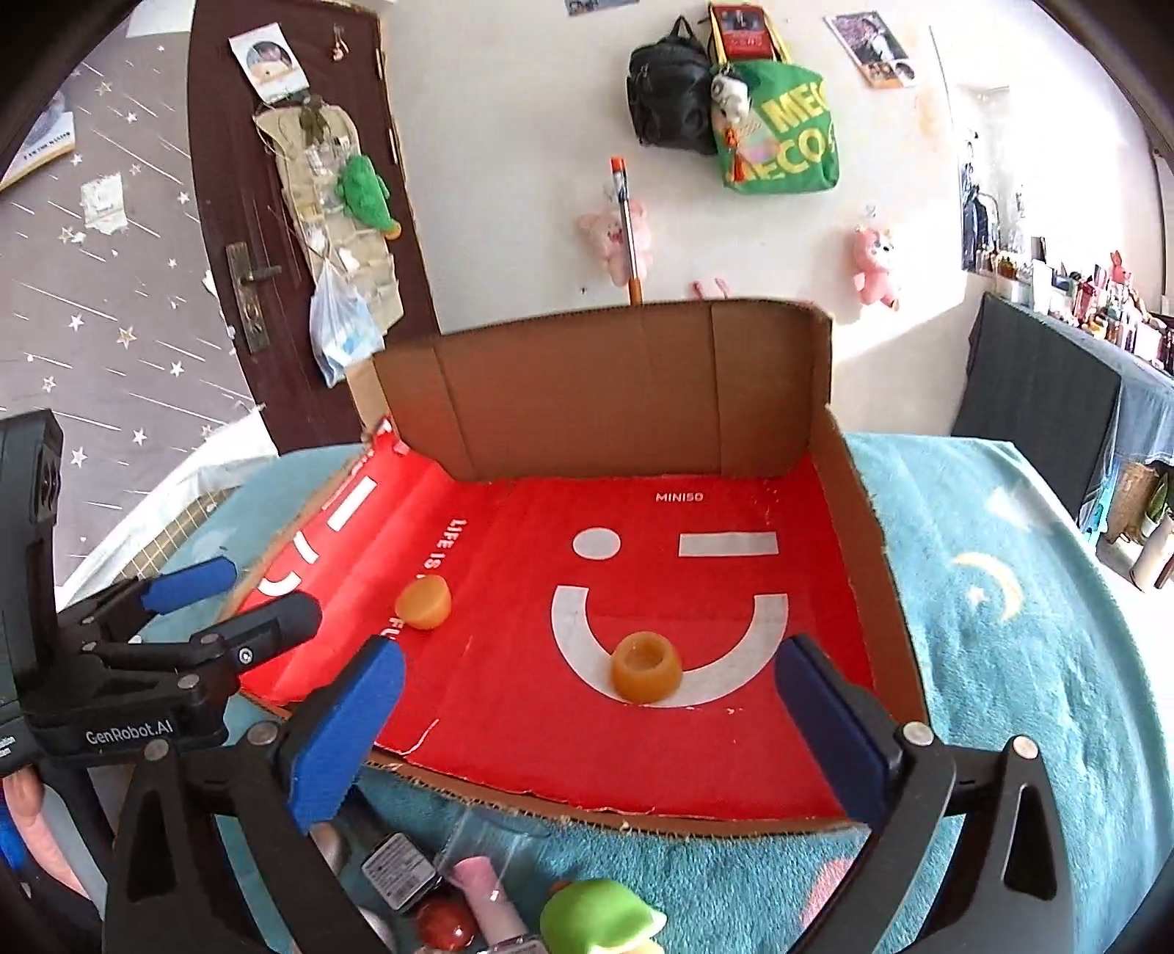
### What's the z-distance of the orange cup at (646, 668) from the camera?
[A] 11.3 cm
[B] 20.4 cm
B

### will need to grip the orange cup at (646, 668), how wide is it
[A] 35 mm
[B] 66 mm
A

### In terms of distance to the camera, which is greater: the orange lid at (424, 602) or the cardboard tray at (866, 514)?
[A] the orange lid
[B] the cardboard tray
A

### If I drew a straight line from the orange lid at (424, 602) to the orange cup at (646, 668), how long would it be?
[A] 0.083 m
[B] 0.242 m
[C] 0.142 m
C

